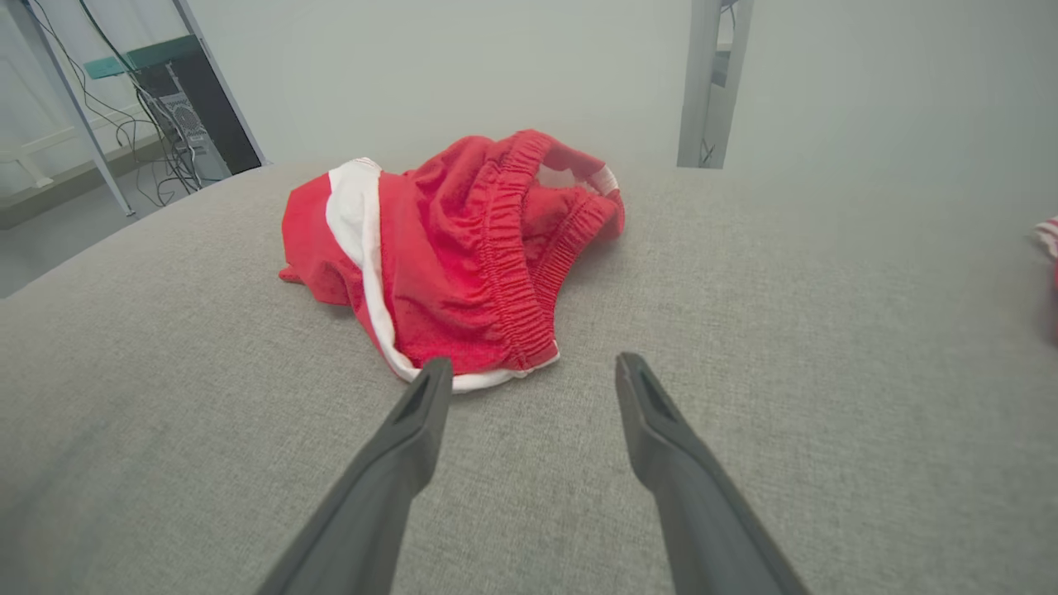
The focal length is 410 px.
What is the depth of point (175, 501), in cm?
17.6
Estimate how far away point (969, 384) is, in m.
0.155
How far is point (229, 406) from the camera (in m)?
0.204
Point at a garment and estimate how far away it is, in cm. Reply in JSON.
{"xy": [439, 246], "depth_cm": 18.1}
